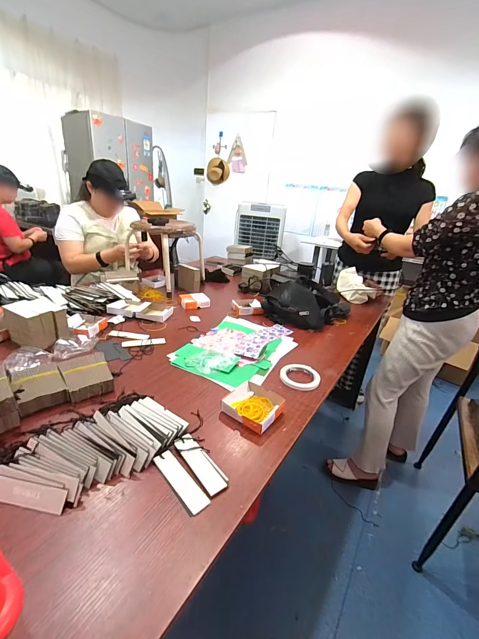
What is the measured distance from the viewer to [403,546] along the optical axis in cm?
112.5

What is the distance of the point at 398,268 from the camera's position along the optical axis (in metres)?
1.542

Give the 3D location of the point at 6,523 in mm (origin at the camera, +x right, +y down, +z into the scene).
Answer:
(-328, 287, 409)

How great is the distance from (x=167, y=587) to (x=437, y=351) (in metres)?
1.153

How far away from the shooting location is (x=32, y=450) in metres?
0.489

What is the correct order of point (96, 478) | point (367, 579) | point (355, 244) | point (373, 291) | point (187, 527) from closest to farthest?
point (187, 527), point (96, 478), point (367, 579), point (355, 244), point (373, 291)

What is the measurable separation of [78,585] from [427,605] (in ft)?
3.909

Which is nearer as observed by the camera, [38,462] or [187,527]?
[187,527]

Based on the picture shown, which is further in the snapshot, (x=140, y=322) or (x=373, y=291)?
(x=373, y=291)

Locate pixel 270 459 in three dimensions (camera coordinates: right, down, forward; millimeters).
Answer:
(58, 262, 543)

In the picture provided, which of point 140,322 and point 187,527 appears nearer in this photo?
point 187,527

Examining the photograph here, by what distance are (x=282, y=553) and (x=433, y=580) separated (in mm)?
538

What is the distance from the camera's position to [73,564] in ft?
1.230

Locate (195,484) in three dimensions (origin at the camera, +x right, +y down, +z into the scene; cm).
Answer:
(-7.3, 27.2, 47.9)

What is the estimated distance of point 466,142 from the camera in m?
1.004

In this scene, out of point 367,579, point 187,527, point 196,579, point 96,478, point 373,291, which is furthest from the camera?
point 373,291

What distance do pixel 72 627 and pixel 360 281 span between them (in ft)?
4.991

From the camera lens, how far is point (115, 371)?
764mm

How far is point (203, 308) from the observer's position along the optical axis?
1.221 meters

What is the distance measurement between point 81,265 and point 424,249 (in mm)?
1539

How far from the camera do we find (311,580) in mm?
991

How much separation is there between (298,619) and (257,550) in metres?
0.222

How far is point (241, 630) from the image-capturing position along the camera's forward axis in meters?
0.856
